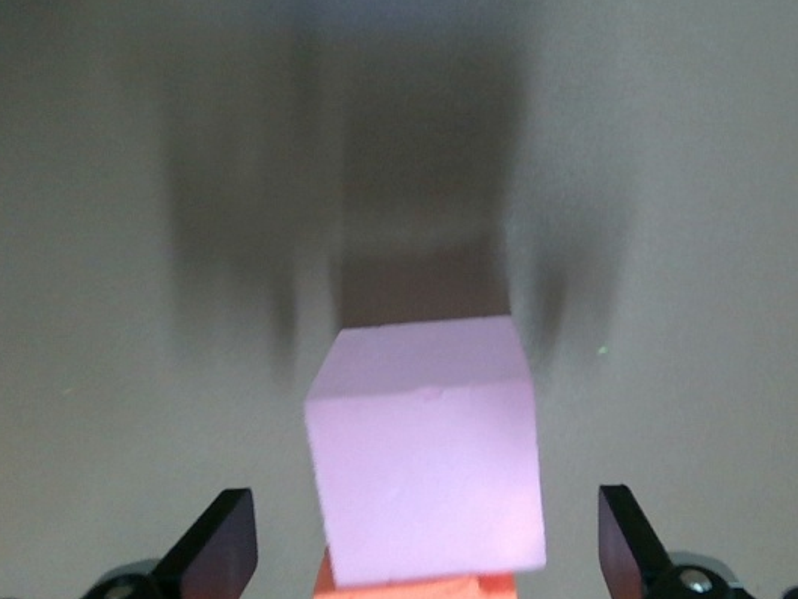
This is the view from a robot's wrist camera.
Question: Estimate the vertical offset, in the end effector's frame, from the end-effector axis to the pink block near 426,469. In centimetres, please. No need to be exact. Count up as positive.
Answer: 1

